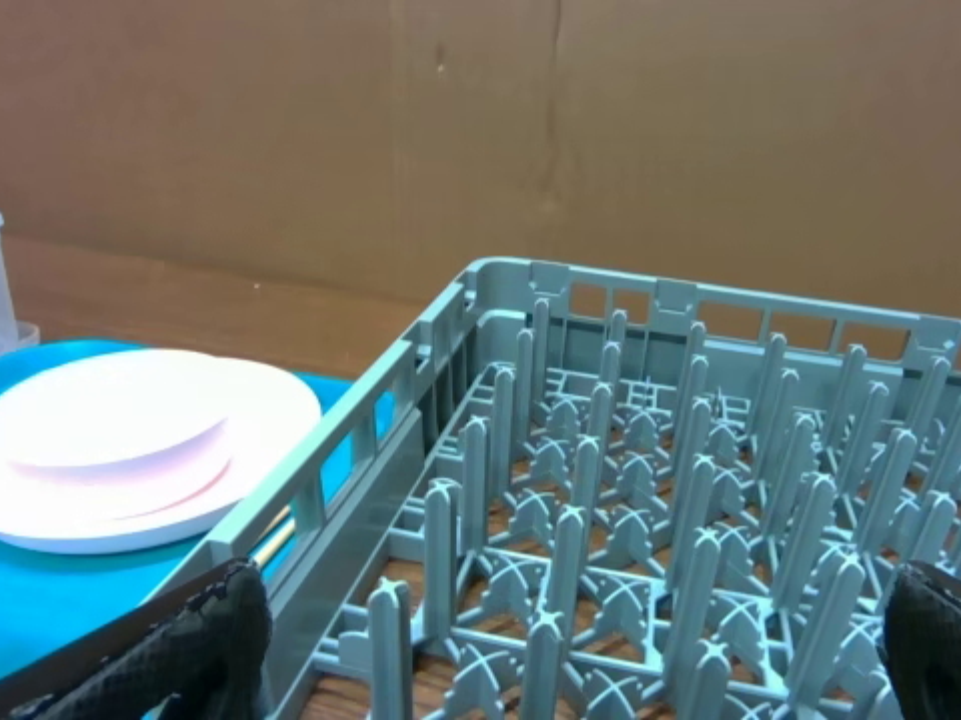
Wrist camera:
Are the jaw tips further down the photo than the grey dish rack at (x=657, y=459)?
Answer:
yes
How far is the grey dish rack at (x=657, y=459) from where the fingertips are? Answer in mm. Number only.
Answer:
334
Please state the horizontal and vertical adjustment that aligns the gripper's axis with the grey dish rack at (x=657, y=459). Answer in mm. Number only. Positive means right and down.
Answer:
(52, 165)
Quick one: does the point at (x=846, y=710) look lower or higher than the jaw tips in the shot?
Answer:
lower
